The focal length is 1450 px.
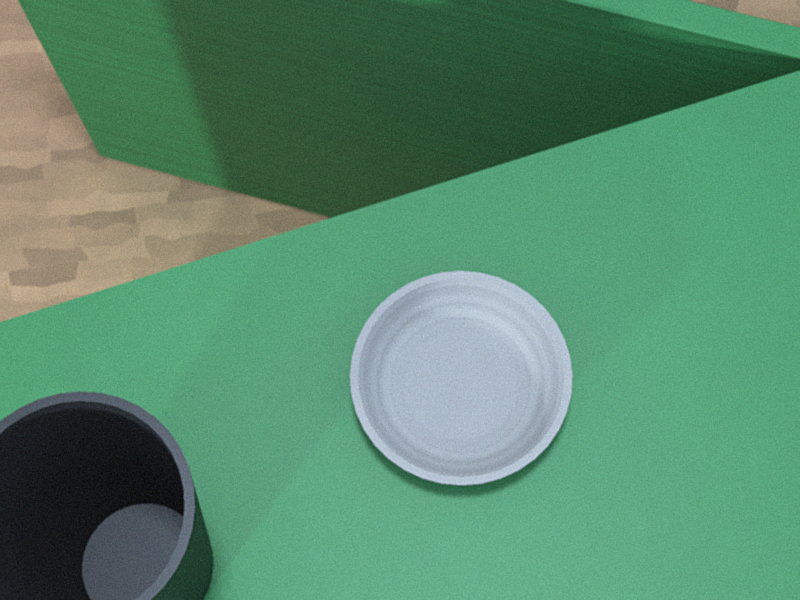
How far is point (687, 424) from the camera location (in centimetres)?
54.5

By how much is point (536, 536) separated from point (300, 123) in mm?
345

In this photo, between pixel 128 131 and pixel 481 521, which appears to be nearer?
pixel 481 521

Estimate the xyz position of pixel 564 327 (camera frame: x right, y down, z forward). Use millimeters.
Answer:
(63, 11, 558)

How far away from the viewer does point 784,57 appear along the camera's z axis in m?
0.597

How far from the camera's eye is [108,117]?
0.880m

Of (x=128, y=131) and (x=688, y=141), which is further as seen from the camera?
(x=128, y=131)

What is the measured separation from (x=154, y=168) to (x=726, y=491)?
515 mm

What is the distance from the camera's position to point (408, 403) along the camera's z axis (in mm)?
546

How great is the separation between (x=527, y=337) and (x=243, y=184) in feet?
1.340

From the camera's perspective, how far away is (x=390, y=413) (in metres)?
0.542

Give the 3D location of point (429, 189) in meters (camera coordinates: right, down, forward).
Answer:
(0.012, -0.044, 0.578)

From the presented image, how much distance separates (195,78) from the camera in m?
0.788

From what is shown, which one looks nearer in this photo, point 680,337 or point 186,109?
point 680,337

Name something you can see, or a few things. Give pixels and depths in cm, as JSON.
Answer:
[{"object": "bowl", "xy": [461, 378], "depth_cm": 54.8}]

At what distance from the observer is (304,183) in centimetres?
88.7

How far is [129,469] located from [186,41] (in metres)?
0.316

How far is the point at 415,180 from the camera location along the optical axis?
832mm
